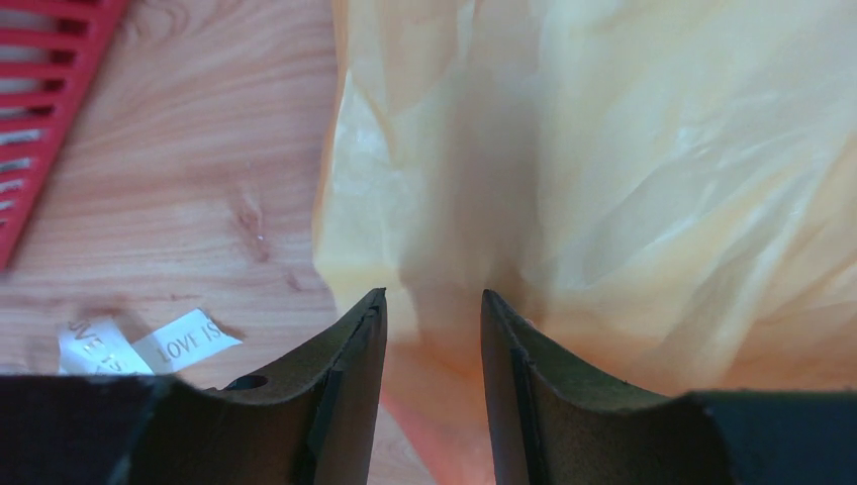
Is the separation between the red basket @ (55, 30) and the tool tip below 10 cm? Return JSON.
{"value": false}
